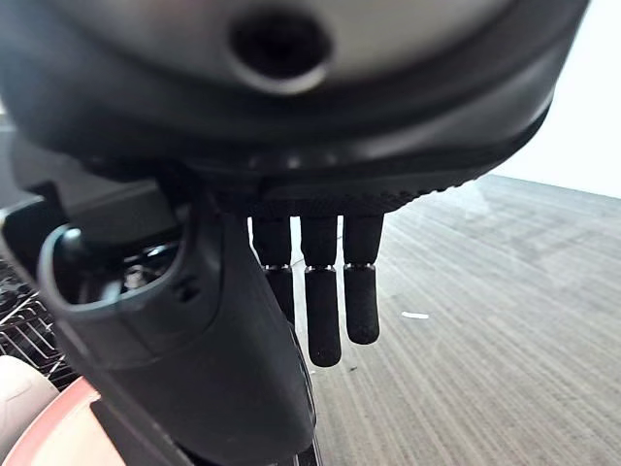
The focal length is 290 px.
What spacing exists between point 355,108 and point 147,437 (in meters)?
0.08

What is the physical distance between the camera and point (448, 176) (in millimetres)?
65

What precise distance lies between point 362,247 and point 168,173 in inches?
4.00

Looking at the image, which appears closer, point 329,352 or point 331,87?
point 331,87

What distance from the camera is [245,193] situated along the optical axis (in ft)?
0.21

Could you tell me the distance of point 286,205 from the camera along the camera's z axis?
82 millimetres

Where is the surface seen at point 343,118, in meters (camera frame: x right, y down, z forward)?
(0.006, -0.021, 0.050)

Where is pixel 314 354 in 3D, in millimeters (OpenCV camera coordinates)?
(3, 54, 142)

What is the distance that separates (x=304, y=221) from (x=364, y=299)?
0.05 meters

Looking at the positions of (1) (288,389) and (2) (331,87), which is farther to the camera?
(1) (288,389)

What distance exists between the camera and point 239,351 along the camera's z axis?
6.3 centimetres

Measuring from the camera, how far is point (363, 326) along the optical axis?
0.14 metres

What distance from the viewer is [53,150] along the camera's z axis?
5.0cm

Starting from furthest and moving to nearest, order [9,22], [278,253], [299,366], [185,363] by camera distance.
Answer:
[278,253] → [299,366] → [185,363] → [9,22]

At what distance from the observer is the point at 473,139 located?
0.06 metres

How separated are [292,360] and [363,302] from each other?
6.6cm

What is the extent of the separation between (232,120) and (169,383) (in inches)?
2.04

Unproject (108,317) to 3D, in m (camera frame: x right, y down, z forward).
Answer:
(-0.033, 0.012, 0.048)

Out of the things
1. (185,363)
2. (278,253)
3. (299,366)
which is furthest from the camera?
(278,253)

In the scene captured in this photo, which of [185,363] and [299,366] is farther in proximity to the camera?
[299,366]

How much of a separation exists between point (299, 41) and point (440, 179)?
0.136 feet

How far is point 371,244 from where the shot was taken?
0.455ft

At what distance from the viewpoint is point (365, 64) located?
0.04 metres
